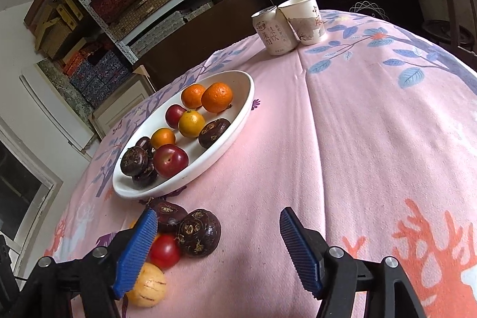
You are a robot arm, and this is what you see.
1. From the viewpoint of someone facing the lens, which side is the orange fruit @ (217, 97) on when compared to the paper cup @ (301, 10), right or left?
right
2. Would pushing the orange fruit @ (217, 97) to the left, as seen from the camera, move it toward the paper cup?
no
